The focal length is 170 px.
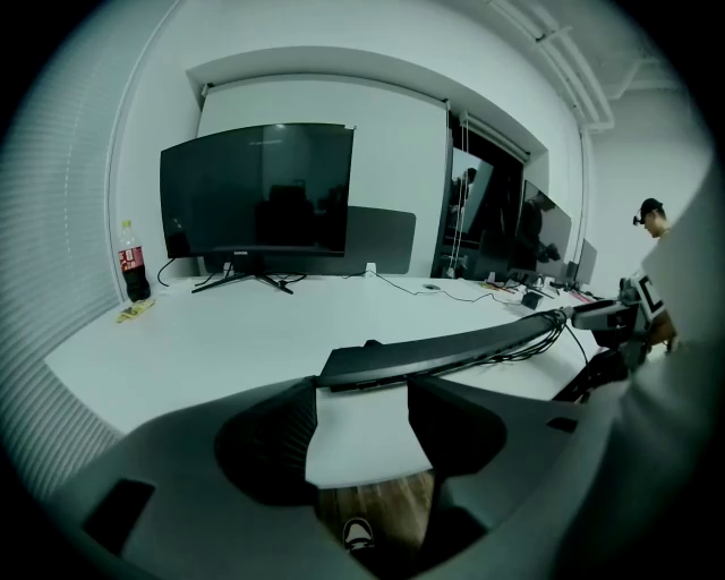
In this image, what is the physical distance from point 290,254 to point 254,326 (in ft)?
0.82

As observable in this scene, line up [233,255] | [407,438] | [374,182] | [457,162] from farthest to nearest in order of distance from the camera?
[457,162], [374,182], [233,255], [407,438]

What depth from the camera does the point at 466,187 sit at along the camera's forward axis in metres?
0.91

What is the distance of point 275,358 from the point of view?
230 mm

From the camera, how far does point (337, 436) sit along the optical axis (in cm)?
13.8

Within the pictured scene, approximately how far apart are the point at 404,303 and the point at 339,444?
372 mm

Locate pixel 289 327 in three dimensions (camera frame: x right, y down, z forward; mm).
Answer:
(-137, 69, 308)

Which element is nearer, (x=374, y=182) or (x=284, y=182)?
(x=284, y=182)

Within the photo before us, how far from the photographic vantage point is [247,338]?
0.864 feet

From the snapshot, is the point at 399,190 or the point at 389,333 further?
the point at 399,190

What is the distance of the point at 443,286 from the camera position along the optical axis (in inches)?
24.76

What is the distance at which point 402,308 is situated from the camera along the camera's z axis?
1.383 feet

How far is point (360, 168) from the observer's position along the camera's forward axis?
2.217 feet

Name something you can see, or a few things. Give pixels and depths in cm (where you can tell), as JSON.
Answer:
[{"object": "keyboard", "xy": [453, 351]}, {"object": "bottle", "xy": [134, 262]}, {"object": "dark monitor", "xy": [255, 187], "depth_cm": 37.6}]

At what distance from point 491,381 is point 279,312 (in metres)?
0.42

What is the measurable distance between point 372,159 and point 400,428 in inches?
35.97

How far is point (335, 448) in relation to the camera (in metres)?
0.13

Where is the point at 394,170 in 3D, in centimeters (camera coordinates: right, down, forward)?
(15.7, -57.7, 70.6)
